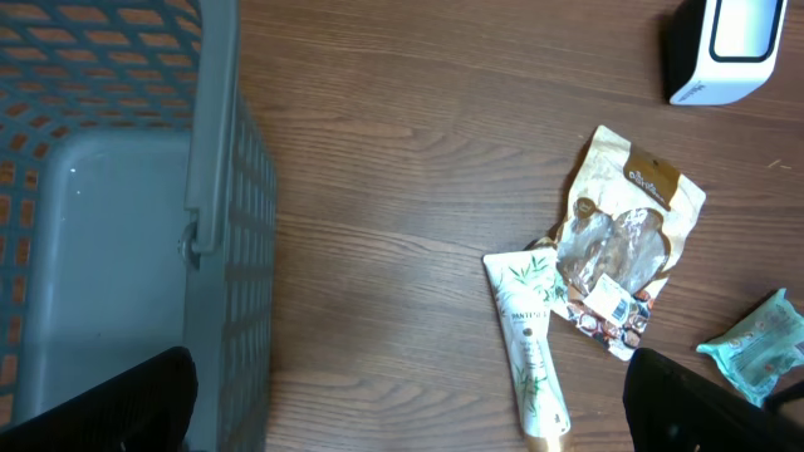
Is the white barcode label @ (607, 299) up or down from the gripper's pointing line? Down.
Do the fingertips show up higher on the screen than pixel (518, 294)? No.
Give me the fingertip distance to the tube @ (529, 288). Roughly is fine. 36 centimeters.
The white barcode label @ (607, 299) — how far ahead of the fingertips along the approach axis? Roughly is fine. 29 centimeters.
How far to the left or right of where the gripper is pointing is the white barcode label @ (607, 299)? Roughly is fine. 22 centimeters to the right.
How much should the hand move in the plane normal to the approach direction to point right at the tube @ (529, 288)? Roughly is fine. 13 centimeters to the right and 18 centimeters down.
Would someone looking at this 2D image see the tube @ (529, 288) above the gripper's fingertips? Yes.
